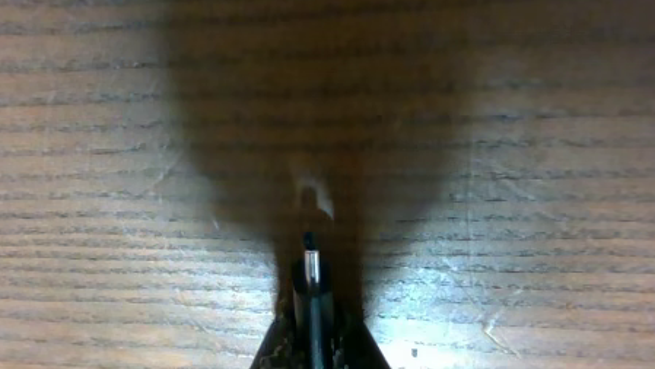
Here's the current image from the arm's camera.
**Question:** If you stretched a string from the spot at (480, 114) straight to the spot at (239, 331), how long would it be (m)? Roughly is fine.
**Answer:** About 0.06 m.

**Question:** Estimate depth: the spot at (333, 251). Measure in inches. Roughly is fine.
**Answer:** It's about 3 in away.

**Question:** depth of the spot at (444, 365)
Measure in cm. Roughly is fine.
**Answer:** Depth: 10 cm.

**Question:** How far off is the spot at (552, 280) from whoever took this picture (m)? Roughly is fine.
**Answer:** Roughly 0.08 m.

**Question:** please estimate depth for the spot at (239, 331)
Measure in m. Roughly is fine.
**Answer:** The depth is 0.10 m.

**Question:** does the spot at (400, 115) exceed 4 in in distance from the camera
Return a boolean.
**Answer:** false

